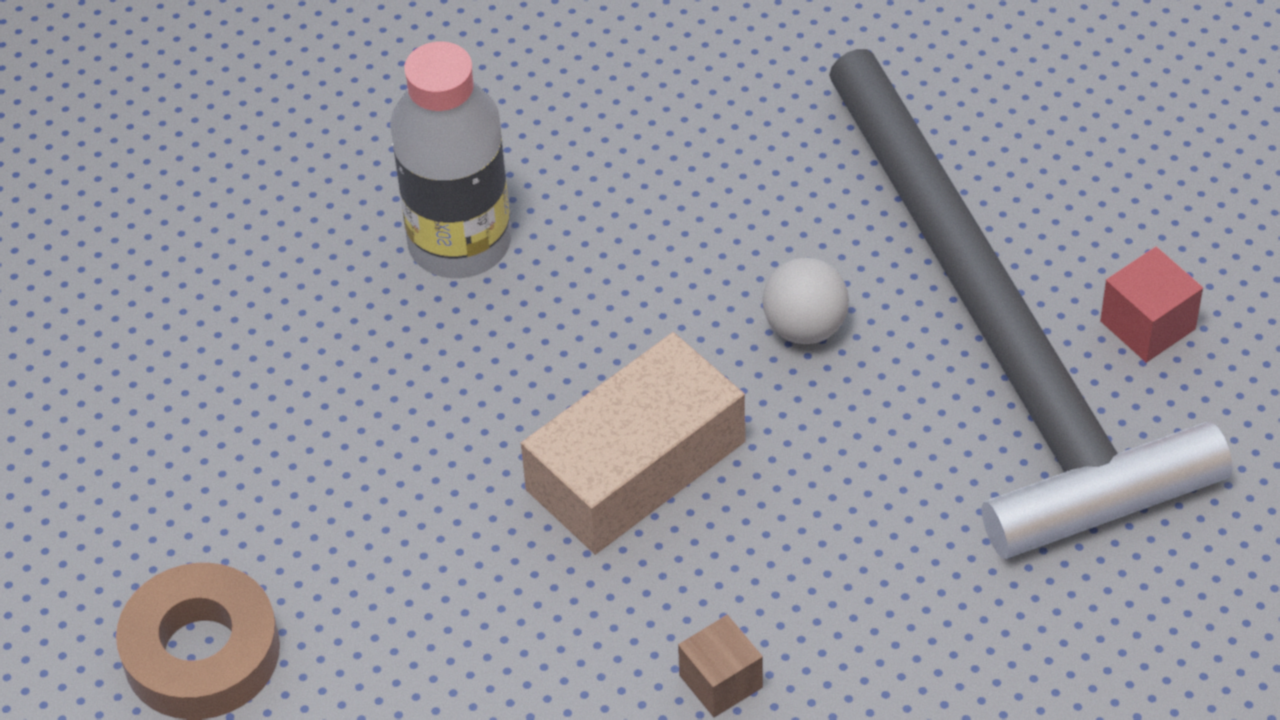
- How far away from the viewer does the ball at (805, 300) sit?
- 1.4 meters
- What's the depth to the hammer at (1022, 348)?
- 1.4 meters
- Depth reading at the bottle at (450, 165)?
- 1.4 meters
